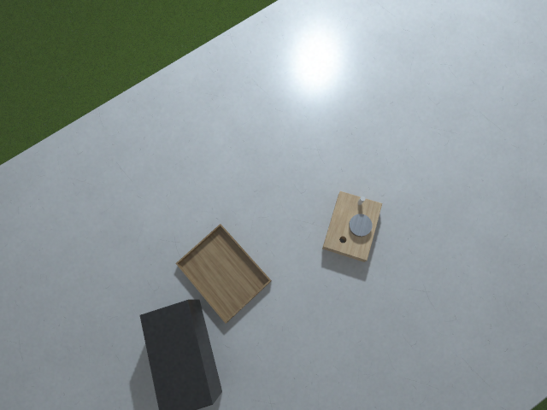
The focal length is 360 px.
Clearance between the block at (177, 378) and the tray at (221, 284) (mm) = 7
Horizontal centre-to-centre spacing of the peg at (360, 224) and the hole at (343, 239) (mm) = 26
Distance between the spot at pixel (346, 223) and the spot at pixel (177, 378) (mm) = 248
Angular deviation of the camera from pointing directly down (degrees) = 15
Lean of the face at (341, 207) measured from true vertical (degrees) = 89
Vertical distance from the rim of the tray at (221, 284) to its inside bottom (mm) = 8
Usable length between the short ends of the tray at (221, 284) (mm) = 90
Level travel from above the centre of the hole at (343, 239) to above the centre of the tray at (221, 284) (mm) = 147
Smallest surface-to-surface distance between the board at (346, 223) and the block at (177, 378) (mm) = 160
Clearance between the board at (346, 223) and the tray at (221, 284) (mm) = 72
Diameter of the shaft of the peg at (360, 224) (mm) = 26
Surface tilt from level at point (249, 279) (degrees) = 0
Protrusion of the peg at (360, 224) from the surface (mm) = 7
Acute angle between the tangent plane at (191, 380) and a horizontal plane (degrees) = 0
